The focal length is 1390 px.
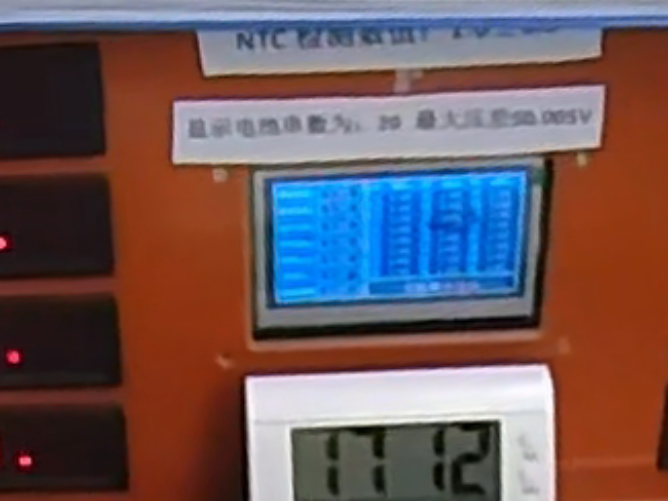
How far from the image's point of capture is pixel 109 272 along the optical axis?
51.5 centimetres

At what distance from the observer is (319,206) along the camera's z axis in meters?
0.521

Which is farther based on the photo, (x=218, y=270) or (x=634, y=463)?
(x=634, y=463)

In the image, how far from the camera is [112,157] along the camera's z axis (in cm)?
49.5

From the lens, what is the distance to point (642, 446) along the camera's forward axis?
582 millimetres

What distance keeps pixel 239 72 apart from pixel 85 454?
176mm

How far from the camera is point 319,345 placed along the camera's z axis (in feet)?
1.797

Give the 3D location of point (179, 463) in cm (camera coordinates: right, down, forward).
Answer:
(-6.2, 8.6, 56.2)

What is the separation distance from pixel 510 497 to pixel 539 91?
149 mm

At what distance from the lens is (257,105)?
1.618 feet

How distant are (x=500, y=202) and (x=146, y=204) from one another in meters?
0.131

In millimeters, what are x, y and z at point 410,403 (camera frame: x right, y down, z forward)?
(27, 56, 522)

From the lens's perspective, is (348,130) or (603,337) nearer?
(348,130)

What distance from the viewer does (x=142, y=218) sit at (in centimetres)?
50.7

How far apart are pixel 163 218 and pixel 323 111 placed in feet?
0.232

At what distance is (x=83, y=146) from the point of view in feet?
1.620

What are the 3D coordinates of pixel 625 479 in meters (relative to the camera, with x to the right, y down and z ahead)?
(0.115, 0.091, 0.587)

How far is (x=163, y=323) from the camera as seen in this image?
1.736 ft

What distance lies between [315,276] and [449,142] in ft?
0.241

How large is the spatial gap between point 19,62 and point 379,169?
0.137 m

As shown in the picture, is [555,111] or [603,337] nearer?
[555,111]
